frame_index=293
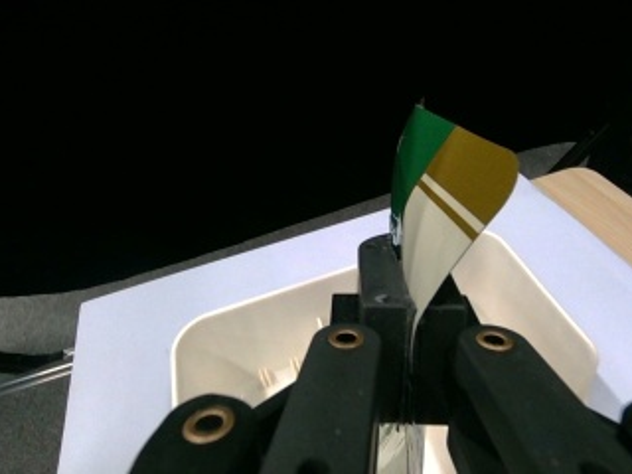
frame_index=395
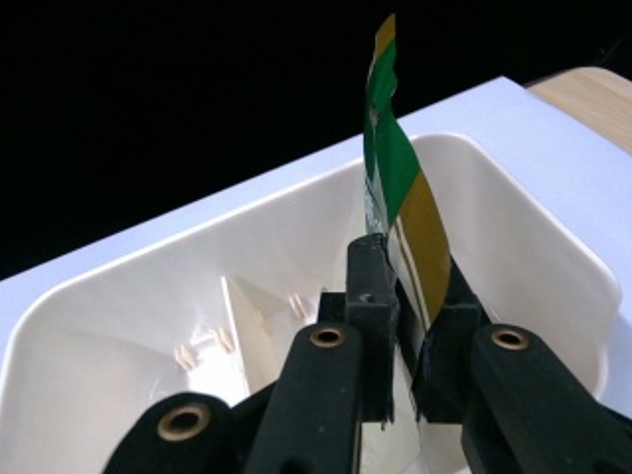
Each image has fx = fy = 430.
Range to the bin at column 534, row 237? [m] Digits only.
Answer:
0.180
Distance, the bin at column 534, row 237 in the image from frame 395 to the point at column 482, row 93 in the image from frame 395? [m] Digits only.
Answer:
0.259
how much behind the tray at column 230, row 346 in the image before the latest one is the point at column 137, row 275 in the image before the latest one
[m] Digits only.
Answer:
0.896
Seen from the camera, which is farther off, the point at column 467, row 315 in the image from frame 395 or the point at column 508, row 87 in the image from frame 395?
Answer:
point at column 508, row 87 in the image from frame 395
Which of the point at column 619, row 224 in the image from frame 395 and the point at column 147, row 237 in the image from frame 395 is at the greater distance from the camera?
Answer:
point at column 147, row 237 in the image from frame 395
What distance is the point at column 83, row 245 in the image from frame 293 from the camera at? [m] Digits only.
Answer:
1.118
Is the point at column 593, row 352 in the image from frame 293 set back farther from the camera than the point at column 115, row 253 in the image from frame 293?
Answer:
No.
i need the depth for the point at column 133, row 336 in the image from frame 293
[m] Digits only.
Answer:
0.411
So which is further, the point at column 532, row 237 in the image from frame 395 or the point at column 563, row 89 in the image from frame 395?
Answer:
point at column 563, row 89 in the image from frame 395
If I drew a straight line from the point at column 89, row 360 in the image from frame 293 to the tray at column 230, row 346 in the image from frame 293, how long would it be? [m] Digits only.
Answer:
0.165
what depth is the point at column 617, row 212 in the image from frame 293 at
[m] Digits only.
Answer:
0.452
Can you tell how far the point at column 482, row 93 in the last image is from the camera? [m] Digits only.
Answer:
0.392
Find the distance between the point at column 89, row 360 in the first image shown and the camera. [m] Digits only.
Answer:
0.398
